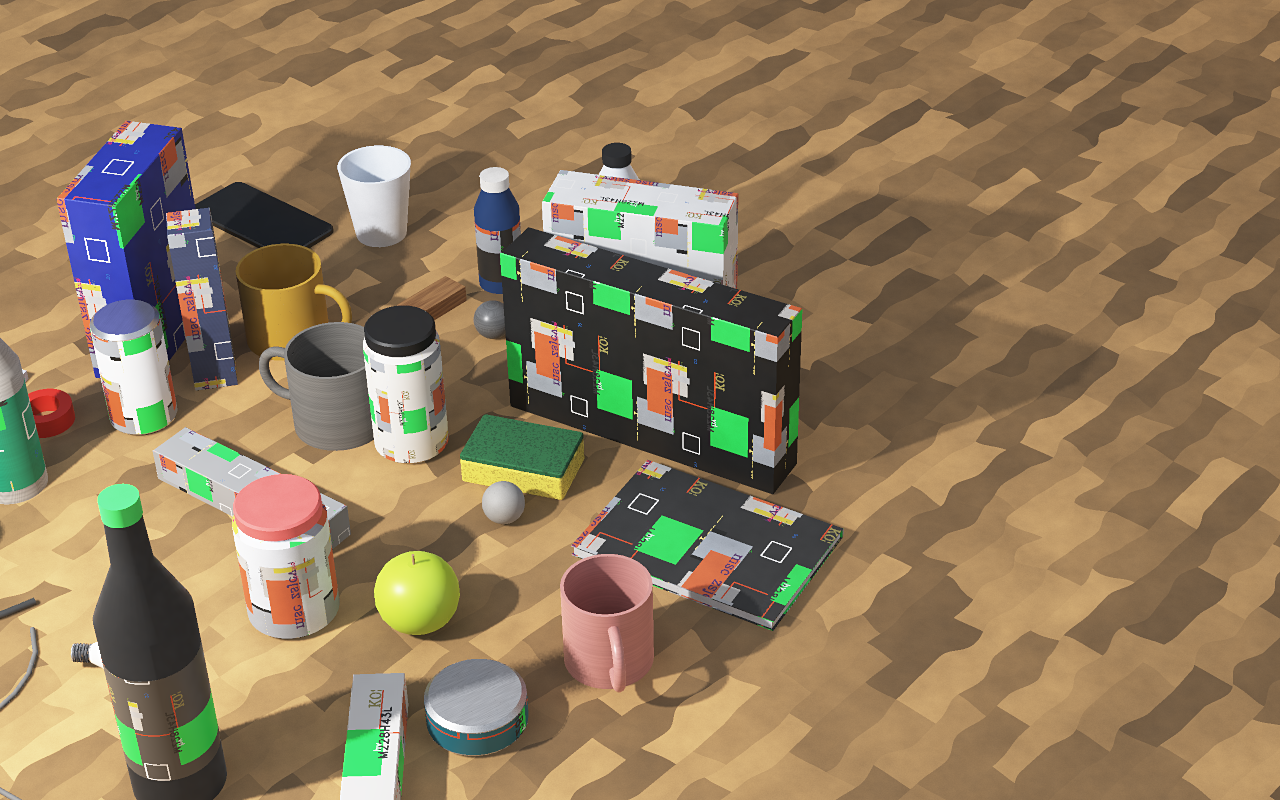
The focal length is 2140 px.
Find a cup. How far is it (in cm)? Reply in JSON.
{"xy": [377, 193], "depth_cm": 229.9}
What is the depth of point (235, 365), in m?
2.174
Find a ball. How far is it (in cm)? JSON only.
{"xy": [503, 502], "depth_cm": 195.8}
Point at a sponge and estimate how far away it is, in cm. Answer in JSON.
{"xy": [523, 456], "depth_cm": 201.0}
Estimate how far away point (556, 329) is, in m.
2.031
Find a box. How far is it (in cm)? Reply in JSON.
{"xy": [201, 298], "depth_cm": 208.8}
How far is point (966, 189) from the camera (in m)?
2.426
